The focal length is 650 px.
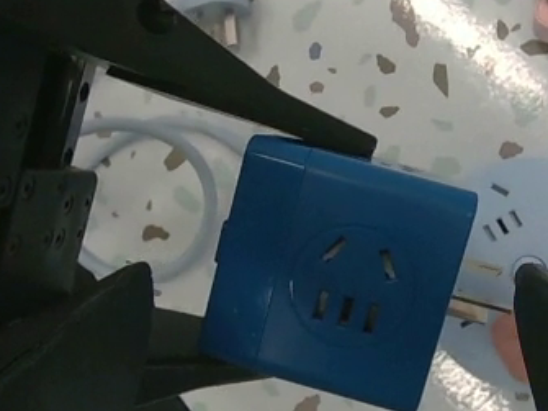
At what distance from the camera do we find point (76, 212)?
0.638 feet

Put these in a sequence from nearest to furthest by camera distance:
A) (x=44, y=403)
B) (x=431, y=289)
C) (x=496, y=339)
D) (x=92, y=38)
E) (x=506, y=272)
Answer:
(x=44, y=403) < (x=92, y=38) < (x=431, y=289) < (x=496, y=339) < (x=506, y=272)

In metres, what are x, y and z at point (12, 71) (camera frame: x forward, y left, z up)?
(0.143, 0.056, 0.029)

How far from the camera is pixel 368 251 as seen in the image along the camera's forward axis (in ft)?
0.51

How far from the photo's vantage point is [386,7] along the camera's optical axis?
33.5 centimetres

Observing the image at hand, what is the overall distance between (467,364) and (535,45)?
0.15 m

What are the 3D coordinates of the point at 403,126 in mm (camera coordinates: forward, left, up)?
(324, -66, 40)

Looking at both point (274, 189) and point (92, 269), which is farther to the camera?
point (92, 269)

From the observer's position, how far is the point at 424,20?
1.065 ft

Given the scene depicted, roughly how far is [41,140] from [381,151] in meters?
0.19

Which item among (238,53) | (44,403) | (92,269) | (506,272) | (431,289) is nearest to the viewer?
(44,403)

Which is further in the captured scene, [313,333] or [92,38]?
[313,333]

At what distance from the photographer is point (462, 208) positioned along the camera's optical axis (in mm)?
152

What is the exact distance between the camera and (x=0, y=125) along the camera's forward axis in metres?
0.14

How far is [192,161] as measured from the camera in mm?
380

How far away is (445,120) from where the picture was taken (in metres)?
0.31

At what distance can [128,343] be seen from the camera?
13.5cm

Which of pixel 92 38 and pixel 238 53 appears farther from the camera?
pixel 238 53

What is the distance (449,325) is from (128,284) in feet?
0.60

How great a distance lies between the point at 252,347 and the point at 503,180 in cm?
15.7

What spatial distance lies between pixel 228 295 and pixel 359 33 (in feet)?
0.72

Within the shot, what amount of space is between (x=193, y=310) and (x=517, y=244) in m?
0.18

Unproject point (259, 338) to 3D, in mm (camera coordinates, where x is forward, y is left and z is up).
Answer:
(163, 3, -33)
